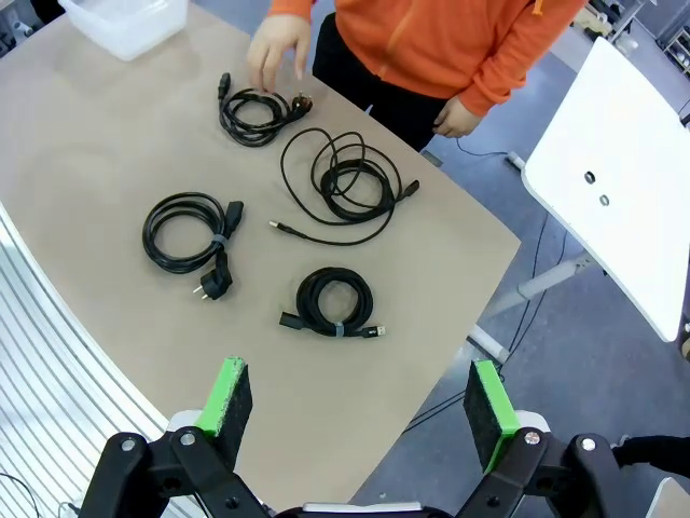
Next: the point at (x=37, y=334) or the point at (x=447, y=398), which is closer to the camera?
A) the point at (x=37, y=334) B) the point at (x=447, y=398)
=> A
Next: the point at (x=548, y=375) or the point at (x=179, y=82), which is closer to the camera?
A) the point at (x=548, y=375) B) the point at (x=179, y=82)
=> B
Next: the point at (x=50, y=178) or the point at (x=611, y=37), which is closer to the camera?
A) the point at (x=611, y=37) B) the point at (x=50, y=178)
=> B
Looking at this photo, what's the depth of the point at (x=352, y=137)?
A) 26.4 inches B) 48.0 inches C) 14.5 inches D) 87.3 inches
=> A
